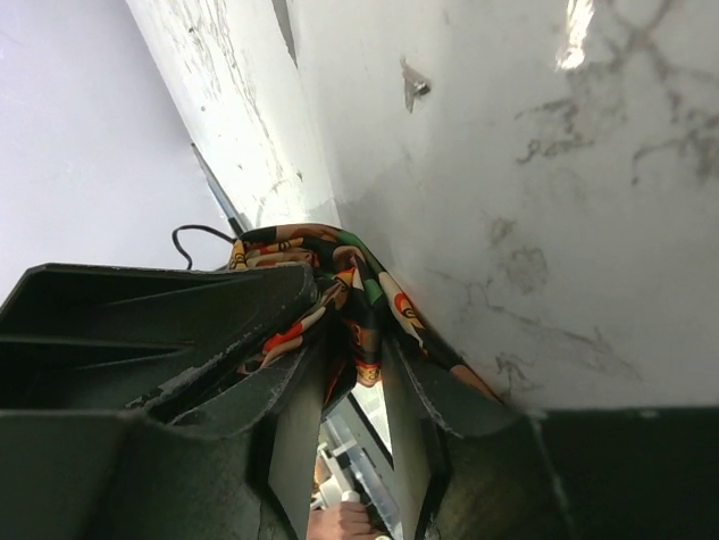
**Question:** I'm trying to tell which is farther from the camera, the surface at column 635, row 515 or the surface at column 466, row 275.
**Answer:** The surface at column 466, row 275 is further away.

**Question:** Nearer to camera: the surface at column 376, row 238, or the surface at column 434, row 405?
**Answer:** The surface at column 434, row 405.

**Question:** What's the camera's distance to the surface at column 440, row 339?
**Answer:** Around 11.7 cm.

